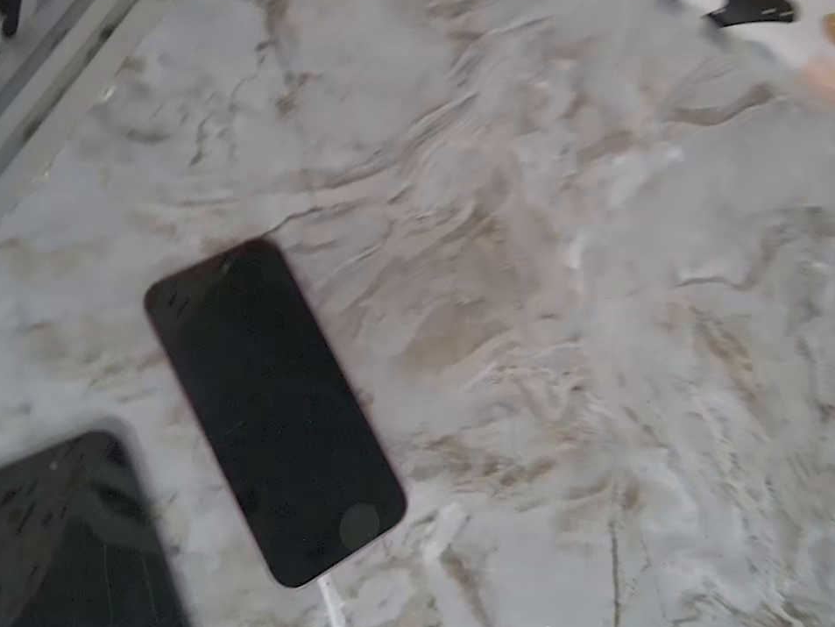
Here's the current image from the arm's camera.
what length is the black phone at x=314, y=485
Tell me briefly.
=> About 0.144 m, I think.
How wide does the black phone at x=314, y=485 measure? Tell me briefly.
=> Approximately 0.067 m.
